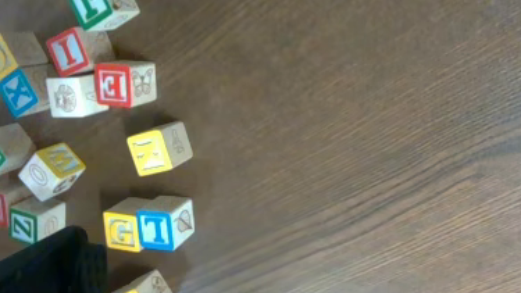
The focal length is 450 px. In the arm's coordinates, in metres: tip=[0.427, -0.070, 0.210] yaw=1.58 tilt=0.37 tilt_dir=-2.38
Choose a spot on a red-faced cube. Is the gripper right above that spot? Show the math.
Red-faced cube: at (122, 77)
Where the gripper would land: (401, 93)
Offset right in the image ≈ -0.194 m
Offset up in the image ≈ 0.008 m
Image right, in the arm's axes = (cos(yaw), sin(yaw)) = (cos(1.58), sin(1.58)) = (-0.009, 1.000)
Image up, in the arm's axes = (-sin(yaw), cos(yaw)) = (-1.000, -0.009)
Move = offset right · image right + offset up · image up = -0.194 · (-0.009, 1.000) + 0.008 · (-1.000, -0.009) = (-0.006, -0.194) m
Goal = tip + move = (0.427, -0.070) + (-0.006, -0.194) = (0.421, -0.264) m
Length of the move = √((-0.006)² + (-0.194)²) = 0.194 m
Lined up (within 0.02 m)? 0.194 ≥ 0.02, so no
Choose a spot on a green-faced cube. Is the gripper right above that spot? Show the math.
Green-faced cube: at (102, 0)
Where the gripper would land: (401, 93)
Offset right in the image ≈ -0.206 m
Offset up in the image ≈ 0.062 m
Image right, in the arm's axes = (cos(yaw), sin(yaw)) = (cos(1.58), sin(1.58)) = (-0.009, 1.000)
Image up, in the arm's axes = (-sin(yaw), cos(yaw)) = (-1.000, -0.009)
Move = offset right · image right + offset up · image up = -0.206 · (-0.009, 1.000) + 0.062 · (-1.000, -0.009) = (-0.060, -0.207) m
Goal = tip + move = (0.427, -0.070) + (-0.060, -0.207) = (0.367, -0.277) m
Length of the move = √((-0.060)² + (-0.207)²) = 0.216 m
Lined up (within 0.02 m)? 0.216 ≥ 0.02, so no
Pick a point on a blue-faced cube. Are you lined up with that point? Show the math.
Blue-faced cube: at (167, 222)
Where the gripper would land: (401, 93)
Offset right in the image ≈ -0.166 m
Offset up in the image ≈ -0.100 m
Image right, in the arm's axes = (cos(yaw), sin(yaw)) = (cos(1.58), sin(1.58)) = (-0.009, 1.000)
Image up, in the arm's axes = (-sin(yaw), cos(yaw)) = (-1.000, -0.009)
Move = offset right · image right + offset up · image up = -0.166 · (-0.009, 1.000) + (-0.100) · (-1.000, -0.009) = (0.101, -0.165) m
Goal = tip + move = (0.427, -0.070) + (0.101, -0.165) = (0.528, -0.235) m
Length of the move = √(0.101² + (-0.165)²) = 0.193 m
Lined up (within 0.02 m)? 0.193 ≥ 0.02, so no
